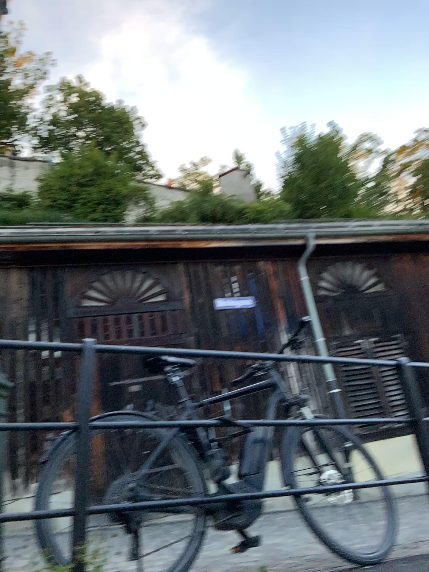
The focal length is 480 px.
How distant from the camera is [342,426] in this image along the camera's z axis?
238cm

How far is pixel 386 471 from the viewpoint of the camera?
2.60 meters

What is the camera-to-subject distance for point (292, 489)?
7.35 ft

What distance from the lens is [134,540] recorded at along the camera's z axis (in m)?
1.79

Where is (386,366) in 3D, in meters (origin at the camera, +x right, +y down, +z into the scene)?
(1.02, 0.51, 2.81)

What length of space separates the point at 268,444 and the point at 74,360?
1.03 metres

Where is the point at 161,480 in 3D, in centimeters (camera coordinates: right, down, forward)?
(-22, 85, 202)

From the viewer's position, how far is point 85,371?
1.93 meters

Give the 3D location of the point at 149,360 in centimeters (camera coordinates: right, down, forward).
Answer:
(-32, 40, 242)

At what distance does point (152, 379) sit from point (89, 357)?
54 cm

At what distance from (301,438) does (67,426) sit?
1135mm

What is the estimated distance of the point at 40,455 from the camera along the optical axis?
1.76m

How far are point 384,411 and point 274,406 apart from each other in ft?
2.10

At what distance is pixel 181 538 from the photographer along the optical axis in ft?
6.45

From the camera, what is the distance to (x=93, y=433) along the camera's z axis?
1.95 meters

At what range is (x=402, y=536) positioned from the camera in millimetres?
2475

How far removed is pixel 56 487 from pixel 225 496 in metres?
0.74
